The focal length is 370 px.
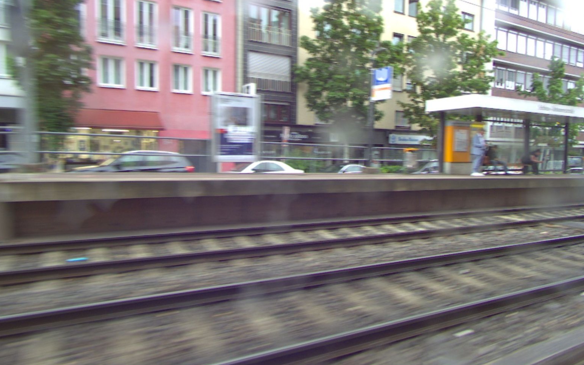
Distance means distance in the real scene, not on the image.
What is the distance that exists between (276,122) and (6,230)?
17.2 m

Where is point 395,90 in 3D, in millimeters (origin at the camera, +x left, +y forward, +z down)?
(-7604, 27652, -6493)

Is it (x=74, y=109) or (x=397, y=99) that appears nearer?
(x=74, y=109)

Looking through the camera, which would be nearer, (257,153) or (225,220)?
(225,220)

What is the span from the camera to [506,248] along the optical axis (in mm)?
7025

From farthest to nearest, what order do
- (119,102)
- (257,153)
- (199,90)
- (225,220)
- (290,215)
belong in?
(199,90) > (119,102) > (257,153) > (290,215) > (225,220)

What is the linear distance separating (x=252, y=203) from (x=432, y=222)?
474 cm

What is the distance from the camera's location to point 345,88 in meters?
21.5

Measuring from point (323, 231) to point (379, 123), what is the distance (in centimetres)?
2030

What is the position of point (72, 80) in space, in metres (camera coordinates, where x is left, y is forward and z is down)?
(8.64, 14.04, -3.84)

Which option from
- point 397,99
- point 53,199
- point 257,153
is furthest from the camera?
point 397,99

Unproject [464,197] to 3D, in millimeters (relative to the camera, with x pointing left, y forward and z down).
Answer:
(-6048, 13453, 494)

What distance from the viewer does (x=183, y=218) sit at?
8.36 metres

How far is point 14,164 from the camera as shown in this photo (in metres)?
7.78

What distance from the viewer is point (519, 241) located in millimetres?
7277

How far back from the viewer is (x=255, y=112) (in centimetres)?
1060

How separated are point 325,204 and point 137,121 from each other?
37.5 feet

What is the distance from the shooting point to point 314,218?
9.82m

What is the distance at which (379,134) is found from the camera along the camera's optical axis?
1071 inches

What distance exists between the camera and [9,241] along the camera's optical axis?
6493mm

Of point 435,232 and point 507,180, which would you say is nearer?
point 435,232

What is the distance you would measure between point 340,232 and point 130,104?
1440cm

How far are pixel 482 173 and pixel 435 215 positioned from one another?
4035 mm
